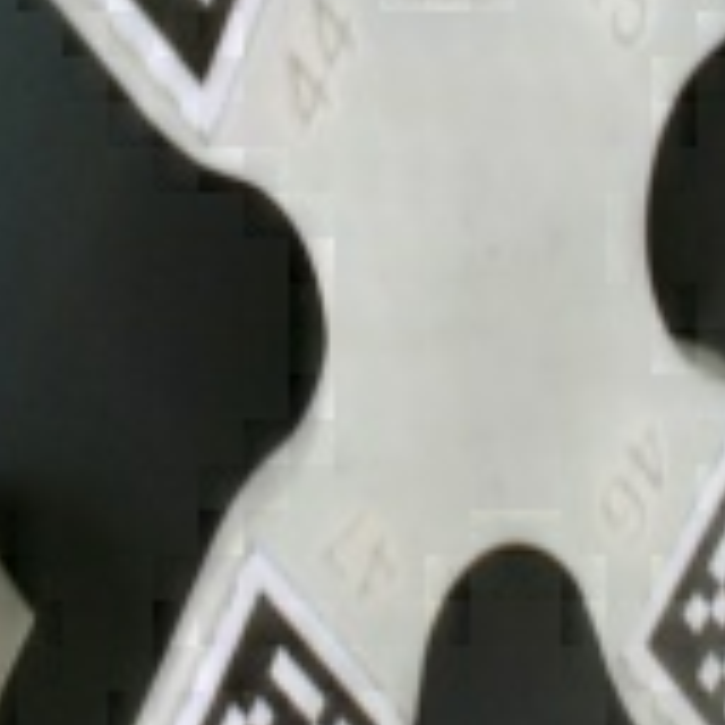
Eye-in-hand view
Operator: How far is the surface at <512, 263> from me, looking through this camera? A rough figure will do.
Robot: 11 cm
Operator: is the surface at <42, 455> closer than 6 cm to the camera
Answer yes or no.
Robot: No
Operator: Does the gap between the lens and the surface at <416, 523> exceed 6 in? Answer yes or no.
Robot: No
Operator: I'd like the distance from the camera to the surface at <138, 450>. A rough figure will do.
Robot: 15 cm
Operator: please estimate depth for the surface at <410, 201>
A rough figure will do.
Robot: 11 cm
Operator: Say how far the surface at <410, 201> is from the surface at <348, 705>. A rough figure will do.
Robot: 4 cm
